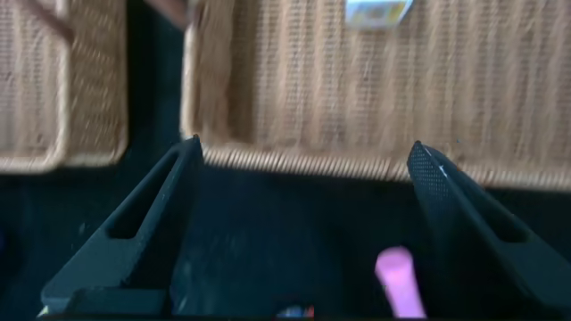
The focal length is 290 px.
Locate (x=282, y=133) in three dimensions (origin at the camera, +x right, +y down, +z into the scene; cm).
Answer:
(-0.1, -2.5, 24.5)

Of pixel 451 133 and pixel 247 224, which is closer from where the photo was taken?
pixel 451 133

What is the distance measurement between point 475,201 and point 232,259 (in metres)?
0.22

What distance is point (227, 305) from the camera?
0.866ft

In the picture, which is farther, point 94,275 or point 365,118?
point 365,118

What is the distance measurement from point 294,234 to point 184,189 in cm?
16.3

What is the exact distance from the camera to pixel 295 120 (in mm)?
243

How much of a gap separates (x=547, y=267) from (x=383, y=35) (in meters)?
0.20

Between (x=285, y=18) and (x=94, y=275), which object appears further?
(x=285, y=18)

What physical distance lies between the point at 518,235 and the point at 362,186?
0.16 meters

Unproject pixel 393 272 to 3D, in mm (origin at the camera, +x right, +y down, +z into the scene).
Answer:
(68, 68, 179)

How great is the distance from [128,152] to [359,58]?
22.4 centimetres

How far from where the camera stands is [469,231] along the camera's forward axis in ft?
0.27

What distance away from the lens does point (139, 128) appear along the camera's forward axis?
0.27 m

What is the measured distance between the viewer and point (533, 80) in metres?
0.21

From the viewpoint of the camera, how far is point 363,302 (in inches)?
9.63

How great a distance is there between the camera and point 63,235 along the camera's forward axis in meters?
0.29

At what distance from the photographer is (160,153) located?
0.882 feet

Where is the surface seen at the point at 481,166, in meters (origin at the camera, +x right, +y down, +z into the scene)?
(0.153, 0.002, 0.222)

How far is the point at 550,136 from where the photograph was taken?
0.21 metres

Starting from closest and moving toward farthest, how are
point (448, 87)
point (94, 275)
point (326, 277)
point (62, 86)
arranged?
1. point (94, 275)
2. point (62, 86)
3. point (448, 87)
4. point (326, 277)

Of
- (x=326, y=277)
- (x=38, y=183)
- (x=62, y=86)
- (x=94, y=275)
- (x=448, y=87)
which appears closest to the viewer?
(x=94, y=275)
